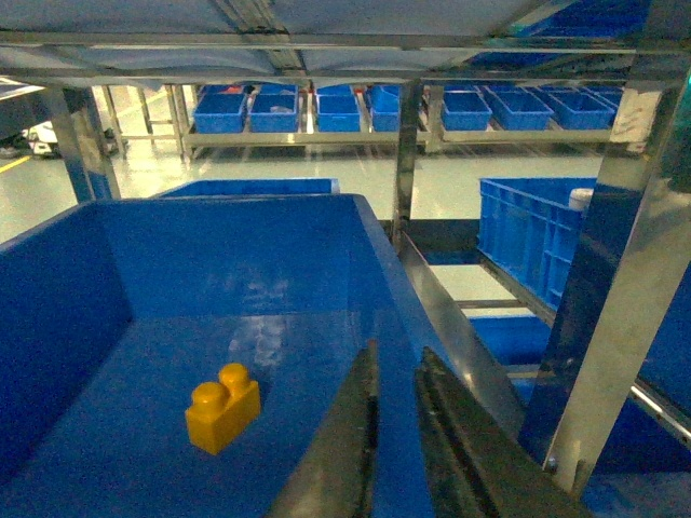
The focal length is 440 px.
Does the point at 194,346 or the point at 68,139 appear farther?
the point at 68,139

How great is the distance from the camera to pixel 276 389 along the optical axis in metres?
0.46

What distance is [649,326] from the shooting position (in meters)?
0.24

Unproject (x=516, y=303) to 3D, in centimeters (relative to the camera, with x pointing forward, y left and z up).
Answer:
(85.0, -31.9, -6.9)

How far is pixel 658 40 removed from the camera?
18.8 cm

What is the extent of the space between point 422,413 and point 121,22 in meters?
0.38

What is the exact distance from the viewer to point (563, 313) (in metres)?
0.26

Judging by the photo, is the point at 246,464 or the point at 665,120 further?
the point at 246,464

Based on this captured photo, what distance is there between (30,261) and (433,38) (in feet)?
1.42

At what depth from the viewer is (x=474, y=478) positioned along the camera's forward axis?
0.214ft

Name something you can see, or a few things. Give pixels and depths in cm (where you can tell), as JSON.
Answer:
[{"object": "deep blue bin", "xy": [65, 269]}, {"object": "yellow block", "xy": [224, 407], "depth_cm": 37.7}]

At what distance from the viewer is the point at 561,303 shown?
26.4 cm

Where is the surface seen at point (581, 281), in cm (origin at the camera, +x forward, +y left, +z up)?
(24.4, -12.8, -0.7)

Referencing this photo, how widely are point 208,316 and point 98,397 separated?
0.17 m

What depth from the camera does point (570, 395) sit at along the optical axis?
0.26 meters

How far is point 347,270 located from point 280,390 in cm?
19.5

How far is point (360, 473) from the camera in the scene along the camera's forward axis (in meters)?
0.07

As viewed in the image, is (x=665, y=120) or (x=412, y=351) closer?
(x=665, y=120)
